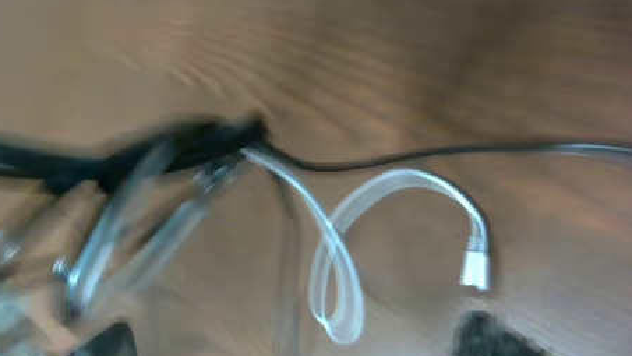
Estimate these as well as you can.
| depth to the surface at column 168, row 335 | 40.8cm |
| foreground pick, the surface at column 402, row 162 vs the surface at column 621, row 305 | the surface at column 621, row 305 |
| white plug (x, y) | column 477, row 267 |
